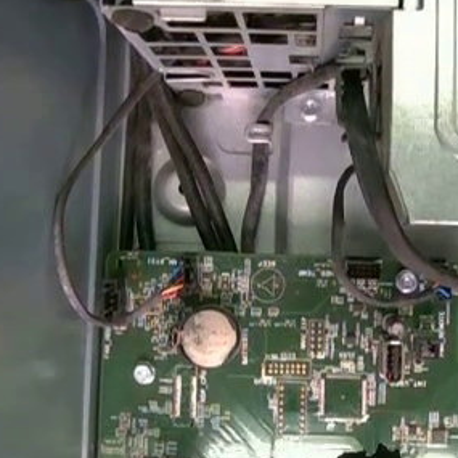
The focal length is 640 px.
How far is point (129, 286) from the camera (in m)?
0.232
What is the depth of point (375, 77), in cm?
17.3
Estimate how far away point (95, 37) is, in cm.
22.5
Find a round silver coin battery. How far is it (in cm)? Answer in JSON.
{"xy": [208, 331], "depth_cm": 22.5}
